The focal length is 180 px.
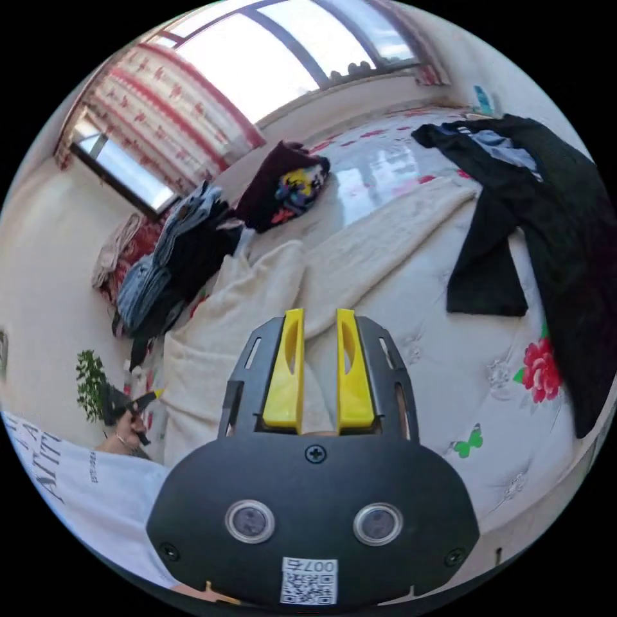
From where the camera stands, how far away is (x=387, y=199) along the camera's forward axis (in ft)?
1.06

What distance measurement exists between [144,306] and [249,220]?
534 millimetres

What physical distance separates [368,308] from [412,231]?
15.5 cm

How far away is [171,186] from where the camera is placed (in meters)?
1.16

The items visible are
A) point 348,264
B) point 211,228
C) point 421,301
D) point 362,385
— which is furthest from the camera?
point 211,228

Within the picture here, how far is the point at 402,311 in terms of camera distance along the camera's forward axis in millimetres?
213

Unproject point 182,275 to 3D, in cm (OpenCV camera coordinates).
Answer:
(-47.7, -15.0, 59.2)

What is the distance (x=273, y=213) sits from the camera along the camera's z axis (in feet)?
1.61

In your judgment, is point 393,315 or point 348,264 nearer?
point 393,315

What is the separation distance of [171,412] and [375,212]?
0.66 m

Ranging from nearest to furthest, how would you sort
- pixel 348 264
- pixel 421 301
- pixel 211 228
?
pixel 421 301 → pixel 348 264 → pixel 211 228

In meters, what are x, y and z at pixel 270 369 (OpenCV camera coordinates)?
(-0.016, 0.025, 0.078)

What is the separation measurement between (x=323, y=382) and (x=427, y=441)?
0.468 ft

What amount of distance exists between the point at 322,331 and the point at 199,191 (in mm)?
673

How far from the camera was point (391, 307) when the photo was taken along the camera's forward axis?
0.22m

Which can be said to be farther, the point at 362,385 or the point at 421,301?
the point at 421,301

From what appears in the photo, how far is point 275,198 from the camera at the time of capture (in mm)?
452

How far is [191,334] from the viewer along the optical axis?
1.539 feet

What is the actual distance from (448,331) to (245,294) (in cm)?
38.2

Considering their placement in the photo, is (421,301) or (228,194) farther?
(228,194)

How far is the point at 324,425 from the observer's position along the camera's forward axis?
0.19 meters

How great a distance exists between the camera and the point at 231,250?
0.62 meters

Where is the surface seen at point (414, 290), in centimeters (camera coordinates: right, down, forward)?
(14.4, -3.2, 21.5)
